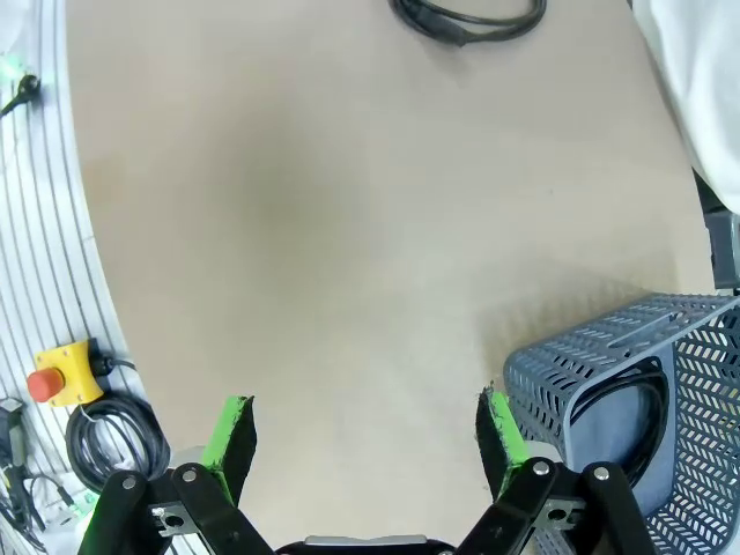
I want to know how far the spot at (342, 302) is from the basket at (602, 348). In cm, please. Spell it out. twenty centimetres
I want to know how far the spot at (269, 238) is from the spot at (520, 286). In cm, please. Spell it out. twenty-one centimetres
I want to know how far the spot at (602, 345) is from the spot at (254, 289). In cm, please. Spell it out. twenty-seven centimetres
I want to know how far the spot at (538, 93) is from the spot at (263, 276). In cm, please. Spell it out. twenty-nine centimetres
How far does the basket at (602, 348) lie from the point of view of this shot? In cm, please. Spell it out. twenty-seven centimetres
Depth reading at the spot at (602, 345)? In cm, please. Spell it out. twenty-eight centimetres
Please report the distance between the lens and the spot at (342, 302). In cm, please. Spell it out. thirty-three centimetres
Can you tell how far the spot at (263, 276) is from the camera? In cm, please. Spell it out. thirty-two centimetres
